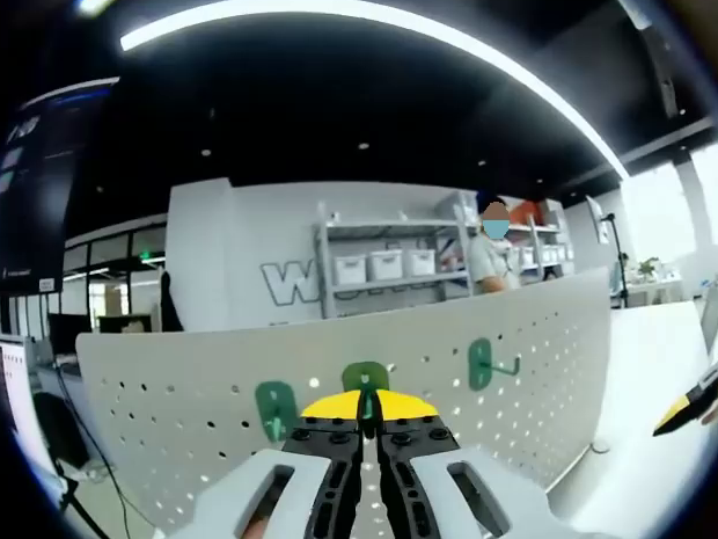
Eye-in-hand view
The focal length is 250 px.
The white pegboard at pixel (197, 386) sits 12 cm from the camera.
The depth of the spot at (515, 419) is 18 cm.
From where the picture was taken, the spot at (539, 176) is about 299 cm away.
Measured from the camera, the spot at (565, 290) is 22 cm away.
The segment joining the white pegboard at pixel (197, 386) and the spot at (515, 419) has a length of 28 cm.
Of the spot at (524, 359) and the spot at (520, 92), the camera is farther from the spot at (520, 92).
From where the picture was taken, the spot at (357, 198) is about 288 cm away.
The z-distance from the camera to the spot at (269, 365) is 14 cm.
